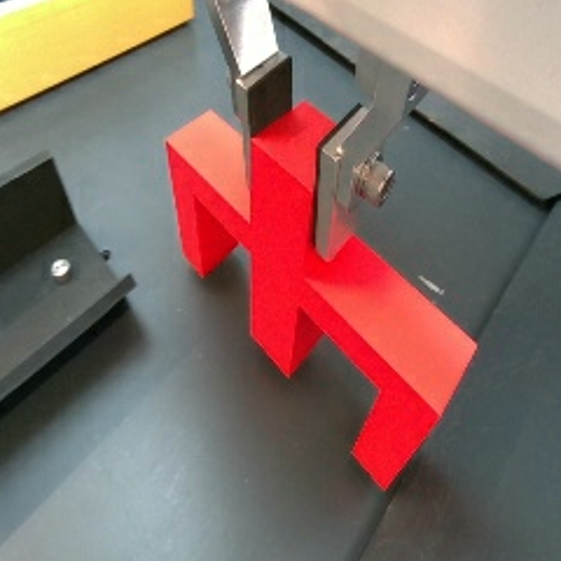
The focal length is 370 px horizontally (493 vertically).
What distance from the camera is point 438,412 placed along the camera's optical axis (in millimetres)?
123

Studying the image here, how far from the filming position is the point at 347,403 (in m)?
0.208

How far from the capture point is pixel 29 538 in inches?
6.49

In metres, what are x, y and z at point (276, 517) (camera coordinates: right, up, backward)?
(-0.002, -0.087, -0.178)

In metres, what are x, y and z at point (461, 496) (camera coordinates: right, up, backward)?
(0.080, -0.072, -0.161)

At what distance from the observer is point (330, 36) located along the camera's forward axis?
372 millimetres

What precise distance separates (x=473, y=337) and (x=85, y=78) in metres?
0.357

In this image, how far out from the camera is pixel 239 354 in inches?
8.51

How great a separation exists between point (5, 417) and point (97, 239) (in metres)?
0.096

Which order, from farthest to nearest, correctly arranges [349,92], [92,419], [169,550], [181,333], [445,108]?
[349,92]
[445,108]
[181,333]
[92,419]
[169,550]

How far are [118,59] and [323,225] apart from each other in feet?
1.019

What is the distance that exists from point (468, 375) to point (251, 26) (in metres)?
0.179

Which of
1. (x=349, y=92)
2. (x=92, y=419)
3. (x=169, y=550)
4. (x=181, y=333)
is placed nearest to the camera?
(x=169, y=550)

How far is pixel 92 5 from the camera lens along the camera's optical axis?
30.6 cm

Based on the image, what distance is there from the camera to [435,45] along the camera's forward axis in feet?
0.225

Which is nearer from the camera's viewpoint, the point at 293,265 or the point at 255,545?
the point at 293,265

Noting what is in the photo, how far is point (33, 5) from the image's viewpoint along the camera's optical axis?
277 millimetres

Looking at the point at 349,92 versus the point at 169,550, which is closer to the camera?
the point at 169,550

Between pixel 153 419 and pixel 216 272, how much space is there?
0.081 meters

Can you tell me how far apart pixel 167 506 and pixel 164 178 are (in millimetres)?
177

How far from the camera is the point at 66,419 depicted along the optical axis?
0.190 meters

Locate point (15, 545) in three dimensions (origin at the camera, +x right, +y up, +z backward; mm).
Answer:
(-120, -90, -163)
